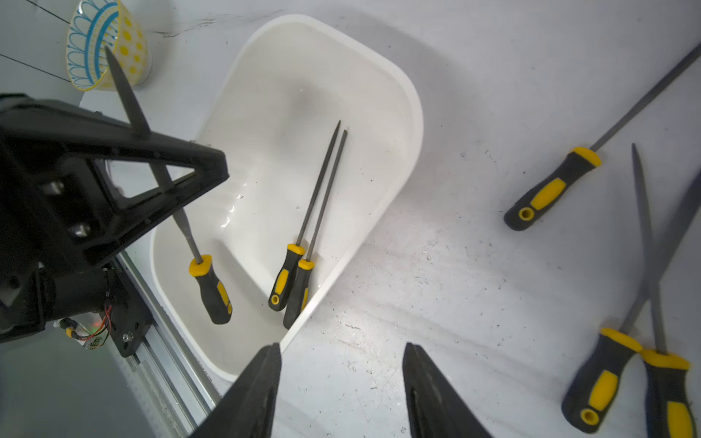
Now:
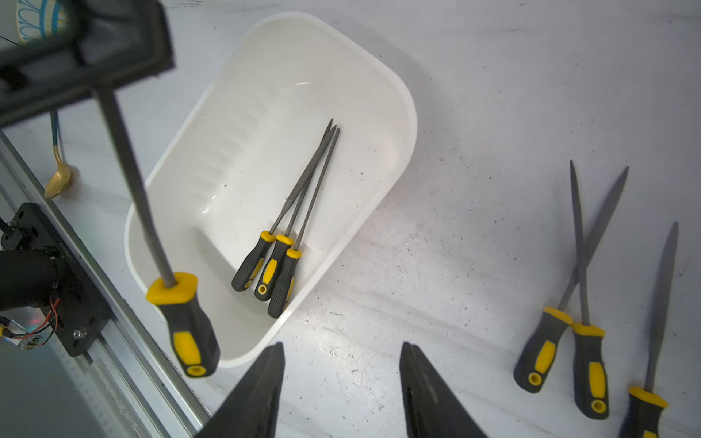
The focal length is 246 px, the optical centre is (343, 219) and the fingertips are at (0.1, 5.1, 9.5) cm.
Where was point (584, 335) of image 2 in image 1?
[659, 366]
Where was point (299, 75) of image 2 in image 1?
[300, 80]
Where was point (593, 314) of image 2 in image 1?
[672, 339]
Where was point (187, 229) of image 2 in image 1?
[211, 240]
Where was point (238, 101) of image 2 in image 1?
[245, 114]
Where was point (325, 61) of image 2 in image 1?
[326, 62]
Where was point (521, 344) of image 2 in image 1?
[571, 371]
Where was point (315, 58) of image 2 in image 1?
[316, 61]
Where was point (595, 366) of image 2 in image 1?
[676, 407]
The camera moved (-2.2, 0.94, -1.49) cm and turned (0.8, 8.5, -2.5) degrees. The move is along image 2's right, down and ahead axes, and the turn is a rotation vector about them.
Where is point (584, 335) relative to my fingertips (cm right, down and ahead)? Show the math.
Match in image 1: (659, 366)
Lens distortion: small
Corrected for the turn = (659, 366) rotated by (-0.8, -8.5, 2.5) degrees = (574, 359)
Shift in y = 359 − 335 = 24 px
Pixels from centre = 359 − 219 = 140 px
Depth = (focal length × move down − pixels from centre × move ahead) ÷ shift = (246 × 0.94 − 140 × (-1.49)) ÷ 24 = (231.24 − (-208.6)) ÷ 24 = 439.84 ÷ 24 = 18.3 cm
Right of the camera ≈ 18.1 cm
Down from the camera ≈ 8.1 cm
From the fingertips = (right, down, depth) − fingertips = (18.1, 8.1, 18.3) − (0.1, 5.1, 9.5) = (18.0, 3.0, 8.8) cm
Would closing now pinch that exact spot? no
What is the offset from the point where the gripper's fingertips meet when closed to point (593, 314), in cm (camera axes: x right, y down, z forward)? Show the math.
Match in image 1: (672, 339)
Lens distortion: small
Corrected for the turn = (672, 339) rotated by (-0.8, -8.5, 2.5) degrees = (584, 335)
Shift in y = 335 − 314 = 21 px
Pixels from centre = 335 − 219 = 116 px
Depth = (focal length × move down − pixels from centre × move ahead) ÷ shift = (246 × 0.94 − 116 × (-1.49)) ÷ 21 = (231.24 − (-172.84)) ÷ 21 = 404.08 ÷ 21 = 19.2 cm
Right of the camera ≈ 19.6 cm
Down from the camera ≈ 6.9 cm
From the fingertips = (right, down, depth) − fingertips = (19.6, 6.9, 19.2) − (0.1, 5.1, 9.5) = (19.5, 1.8, 9.7) cm
Would closing now pinch that exact spot? no
